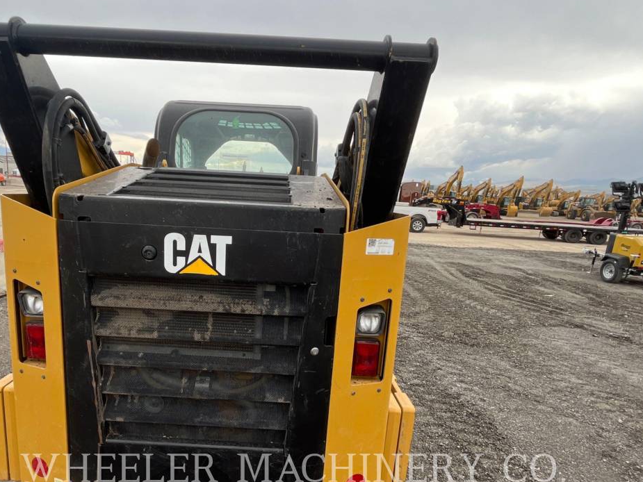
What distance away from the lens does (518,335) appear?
21.6 feet

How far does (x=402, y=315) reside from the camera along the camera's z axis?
23.3 ft

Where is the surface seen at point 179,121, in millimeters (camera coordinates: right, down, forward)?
(-1293, -1075, 4105)

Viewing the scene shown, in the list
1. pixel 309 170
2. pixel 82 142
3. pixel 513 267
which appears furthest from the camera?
pixel 513 267

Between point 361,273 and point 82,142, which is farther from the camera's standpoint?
point 82,142

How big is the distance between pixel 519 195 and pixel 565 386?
2699 centimetres

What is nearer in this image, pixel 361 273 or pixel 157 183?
pixel 361 273

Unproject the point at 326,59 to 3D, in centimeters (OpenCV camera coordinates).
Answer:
(1, -73, 193)

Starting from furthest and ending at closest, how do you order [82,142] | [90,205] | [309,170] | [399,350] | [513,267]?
[513,267], [399,350], [309,170], [82,142], [90,205]

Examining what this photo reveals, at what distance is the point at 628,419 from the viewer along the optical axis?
14.0 ft

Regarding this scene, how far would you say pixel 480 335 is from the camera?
6469mm

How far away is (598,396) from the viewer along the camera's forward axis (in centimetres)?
470

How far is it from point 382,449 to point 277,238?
107cm

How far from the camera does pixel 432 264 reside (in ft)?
41.5

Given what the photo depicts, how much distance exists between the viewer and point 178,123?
13.4 feet

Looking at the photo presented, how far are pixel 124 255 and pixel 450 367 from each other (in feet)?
13.9

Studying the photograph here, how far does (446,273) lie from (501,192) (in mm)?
19128

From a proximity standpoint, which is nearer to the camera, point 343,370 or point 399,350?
point 343,370

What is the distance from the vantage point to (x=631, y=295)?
10.1 m

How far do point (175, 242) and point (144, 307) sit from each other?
1.01 feet

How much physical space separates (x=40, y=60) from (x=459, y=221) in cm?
2446

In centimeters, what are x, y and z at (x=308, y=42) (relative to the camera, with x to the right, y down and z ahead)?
(-6, -80, 192)

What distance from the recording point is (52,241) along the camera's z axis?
172 cm
